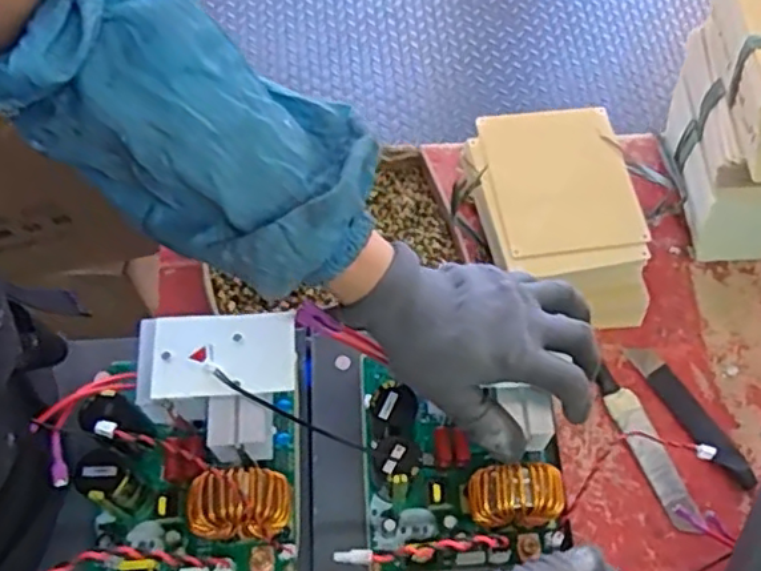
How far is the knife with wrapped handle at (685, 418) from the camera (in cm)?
63.0
